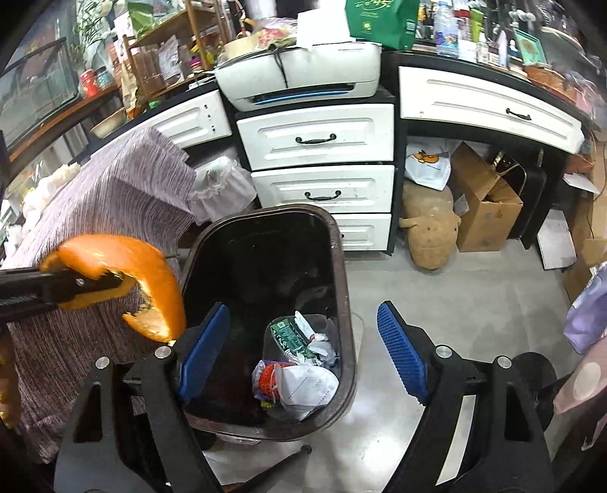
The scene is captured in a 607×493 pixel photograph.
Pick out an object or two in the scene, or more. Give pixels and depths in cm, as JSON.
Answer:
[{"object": "green packet", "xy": [292, 338], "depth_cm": 45.8}, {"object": "printer", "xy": [300, 72], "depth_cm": 42.9}, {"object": "plush toy", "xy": [428, 228], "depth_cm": 71.7}, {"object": "white face mask", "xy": [307, 386], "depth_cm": 34.1}, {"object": "peel", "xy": [148, 280], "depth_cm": 10.2}]

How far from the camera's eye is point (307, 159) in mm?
646

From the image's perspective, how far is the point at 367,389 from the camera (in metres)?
0.581

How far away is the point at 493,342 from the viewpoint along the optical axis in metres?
0.566

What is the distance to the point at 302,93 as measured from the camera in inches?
19.25

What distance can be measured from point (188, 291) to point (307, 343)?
29.2 cm

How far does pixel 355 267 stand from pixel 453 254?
43.9 cm

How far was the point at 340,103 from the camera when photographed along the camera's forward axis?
20.26 inches

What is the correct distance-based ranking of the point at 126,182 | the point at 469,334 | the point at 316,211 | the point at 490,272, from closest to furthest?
the point at 126,182, the point at 316,211, the point at 469,334, the point at 490,272

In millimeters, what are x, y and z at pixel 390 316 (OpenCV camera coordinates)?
(40, 33, 100)

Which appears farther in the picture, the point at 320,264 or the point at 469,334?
the point at 469,334

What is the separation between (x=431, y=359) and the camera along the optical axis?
0.068m

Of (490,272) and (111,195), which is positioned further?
(490,272)

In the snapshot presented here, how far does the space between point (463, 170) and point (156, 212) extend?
1.005 meters

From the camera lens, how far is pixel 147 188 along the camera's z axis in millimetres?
243

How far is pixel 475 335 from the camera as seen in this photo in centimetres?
60.9

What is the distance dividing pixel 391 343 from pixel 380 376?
2.116ft

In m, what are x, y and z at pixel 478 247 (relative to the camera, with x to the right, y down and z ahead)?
(0.753, 0.009, 0.811)
